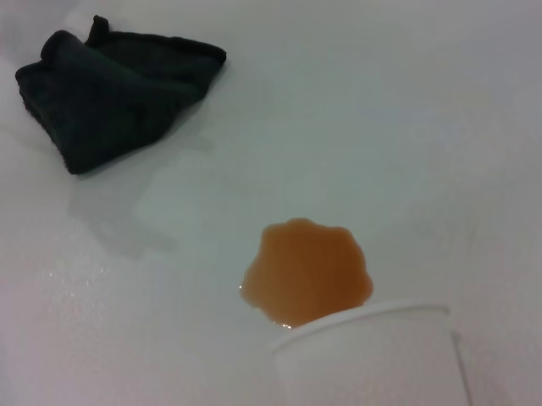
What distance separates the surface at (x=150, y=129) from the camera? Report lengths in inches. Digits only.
12.2
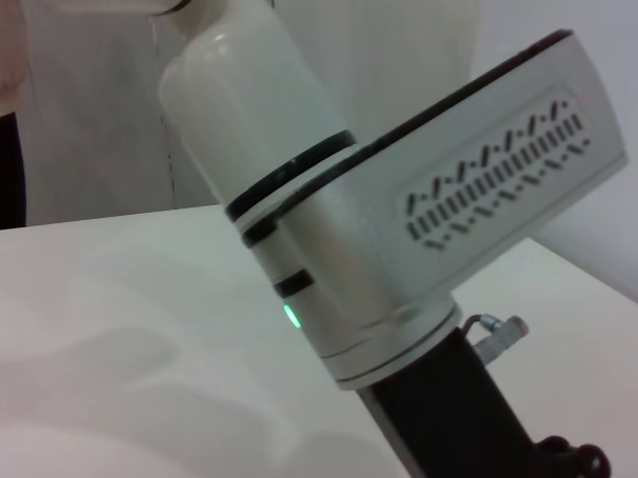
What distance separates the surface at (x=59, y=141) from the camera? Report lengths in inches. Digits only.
57.9
